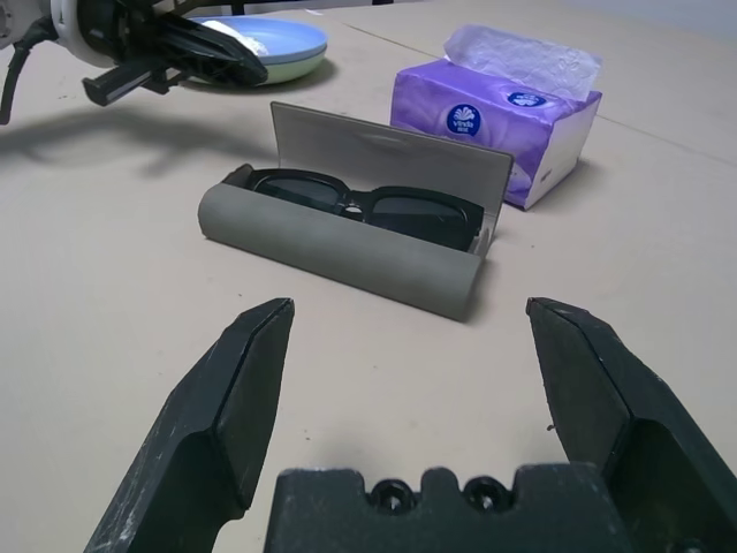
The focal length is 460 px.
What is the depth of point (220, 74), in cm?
29.1
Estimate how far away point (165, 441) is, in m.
0.075
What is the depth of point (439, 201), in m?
0.255
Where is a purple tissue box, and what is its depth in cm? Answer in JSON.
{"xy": [449, 100], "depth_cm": 30.4}
